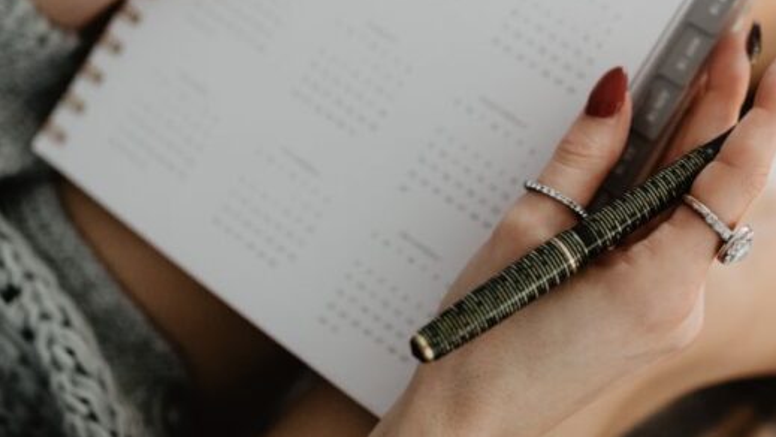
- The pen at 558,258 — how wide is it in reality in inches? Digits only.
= 0.4
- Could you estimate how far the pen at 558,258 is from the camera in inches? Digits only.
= 16.2
